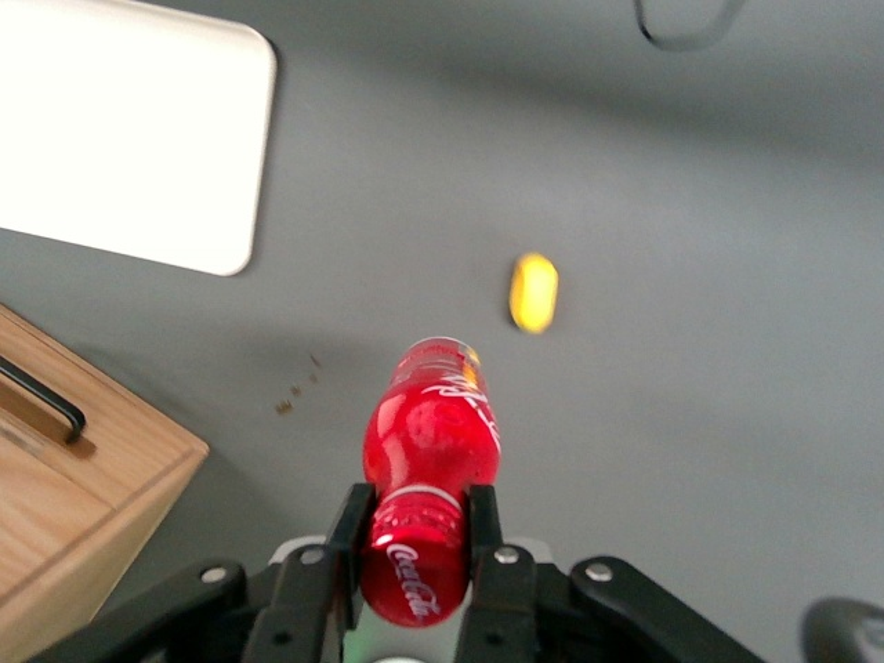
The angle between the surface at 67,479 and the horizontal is 88 degrees.
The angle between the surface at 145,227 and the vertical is 90 degrees.
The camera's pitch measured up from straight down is 12 degrees.
